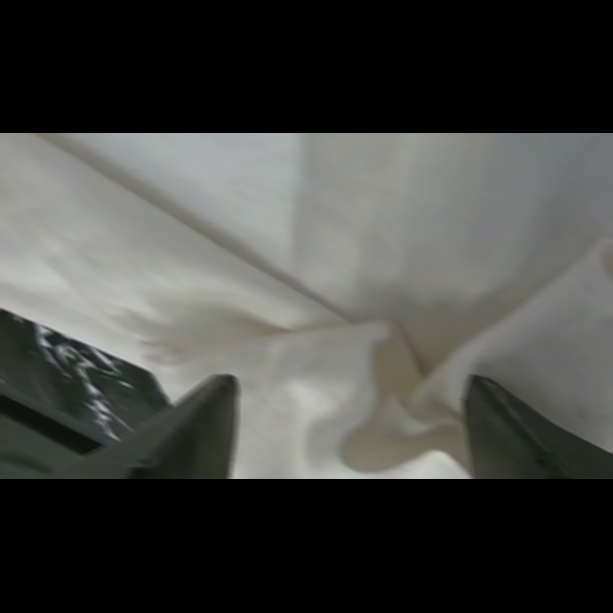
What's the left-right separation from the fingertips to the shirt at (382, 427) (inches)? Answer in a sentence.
Relative to the jaws, the side-to-side position of the shirt at (382, 427) is 0.3 in right.
